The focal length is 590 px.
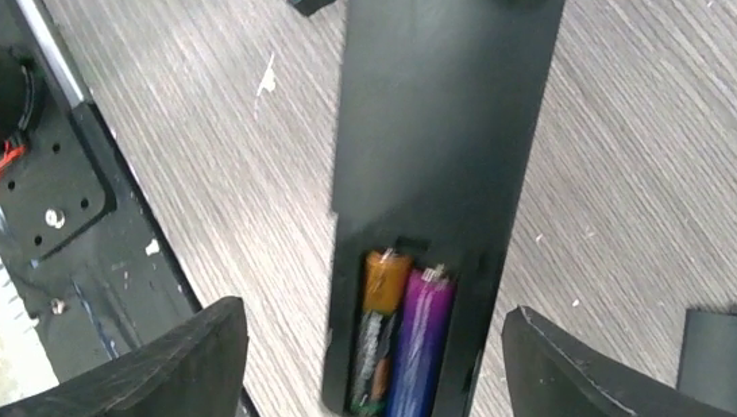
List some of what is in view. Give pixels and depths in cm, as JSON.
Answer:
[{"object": "black remote control", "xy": [444, 123], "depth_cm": 10.8}, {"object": "dark grey battery cover", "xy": [730, 359], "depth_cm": 24.0}]

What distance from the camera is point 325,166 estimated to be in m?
0.311

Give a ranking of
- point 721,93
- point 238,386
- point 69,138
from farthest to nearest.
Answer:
point 69,138, point 721,93, point 238,386

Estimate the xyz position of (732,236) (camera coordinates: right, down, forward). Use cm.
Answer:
(16.0, 1.2, 24.9)

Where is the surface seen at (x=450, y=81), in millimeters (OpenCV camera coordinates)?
(15, -22, 105)

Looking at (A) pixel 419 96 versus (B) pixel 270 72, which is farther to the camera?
(B) pixel 270 72

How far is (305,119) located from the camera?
31.7cm

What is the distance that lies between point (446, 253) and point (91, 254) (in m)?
0.294

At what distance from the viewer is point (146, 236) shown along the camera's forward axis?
1.116 feet

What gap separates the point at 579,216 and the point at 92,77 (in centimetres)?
29.3

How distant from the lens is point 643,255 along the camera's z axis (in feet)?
0.852

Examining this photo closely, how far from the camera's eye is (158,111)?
13.60 inches

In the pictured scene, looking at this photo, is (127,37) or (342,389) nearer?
(342,389)

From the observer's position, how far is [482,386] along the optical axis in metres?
0.277

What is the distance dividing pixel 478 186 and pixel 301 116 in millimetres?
218

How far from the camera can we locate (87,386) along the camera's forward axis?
0.087m

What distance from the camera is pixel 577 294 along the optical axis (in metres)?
0.267

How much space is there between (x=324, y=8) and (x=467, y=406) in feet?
0.804
